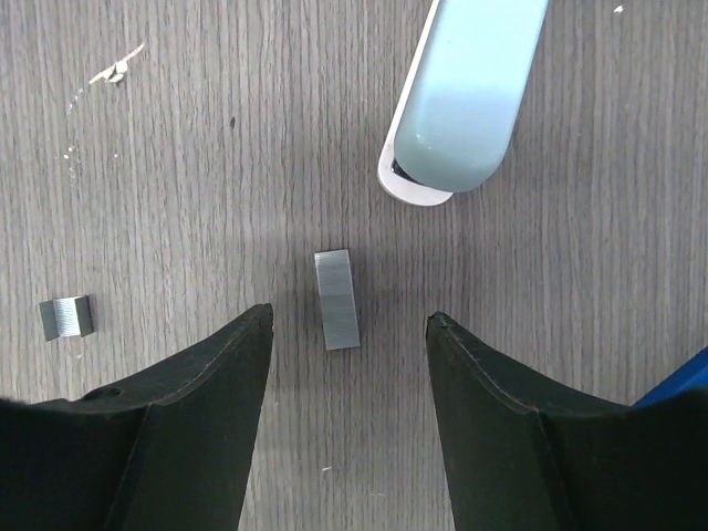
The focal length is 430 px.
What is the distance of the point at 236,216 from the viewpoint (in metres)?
0.159

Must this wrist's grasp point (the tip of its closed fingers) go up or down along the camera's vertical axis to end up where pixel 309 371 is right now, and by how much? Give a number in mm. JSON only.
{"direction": "down", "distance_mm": 22}

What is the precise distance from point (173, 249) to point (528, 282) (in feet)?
0.444

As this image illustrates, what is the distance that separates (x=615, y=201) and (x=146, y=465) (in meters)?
0.178

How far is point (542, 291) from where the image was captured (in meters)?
0.169

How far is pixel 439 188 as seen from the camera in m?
0.119

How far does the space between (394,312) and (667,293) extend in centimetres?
11.1

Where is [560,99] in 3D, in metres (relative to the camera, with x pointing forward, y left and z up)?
(0.164, -0.078, 0.063)

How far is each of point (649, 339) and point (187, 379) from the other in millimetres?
176

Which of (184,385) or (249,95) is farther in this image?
(249,95)

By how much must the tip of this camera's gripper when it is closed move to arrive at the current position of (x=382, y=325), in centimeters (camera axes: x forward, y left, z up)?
(1.6, -1.3, -0.5)

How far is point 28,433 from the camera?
4.3 cm

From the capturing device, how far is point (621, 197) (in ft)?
0.552

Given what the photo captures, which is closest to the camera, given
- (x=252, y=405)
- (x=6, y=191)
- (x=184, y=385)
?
(x=184, y=385)

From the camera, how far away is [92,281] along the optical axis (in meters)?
0.158

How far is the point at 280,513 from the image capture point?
169 millimetres

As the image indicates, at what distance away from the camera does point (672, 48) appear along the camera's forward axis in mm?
165

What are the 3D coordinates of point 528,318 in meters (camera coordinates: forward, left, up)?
(0.169, -0.068, -0.021)

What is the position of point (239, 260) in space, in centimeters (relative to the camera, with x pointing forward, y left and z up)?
(16.1, 4.3, 0.2)

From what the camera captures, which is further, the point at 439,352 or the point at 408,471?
the point at 408,471

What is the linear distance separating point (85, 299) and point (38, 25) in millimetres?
97

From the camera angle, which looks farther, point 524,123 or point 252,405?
point 524,123

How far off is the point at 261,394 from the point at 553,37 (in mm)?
166

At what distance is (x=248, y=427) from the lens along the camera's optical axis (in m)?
0.117

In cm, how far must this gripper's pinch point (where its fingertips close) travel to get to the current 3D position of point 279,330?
3.0

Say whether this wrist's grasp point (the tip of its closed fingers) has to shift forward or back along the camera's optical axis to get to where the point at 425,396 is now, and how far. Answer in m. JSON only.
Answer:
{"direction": "forward", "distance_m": 0.020}

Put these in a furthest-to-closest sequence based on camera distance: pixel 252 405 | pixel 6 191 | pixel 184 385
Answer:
pixel 6 191, pixel 252 405, pixel 184 385
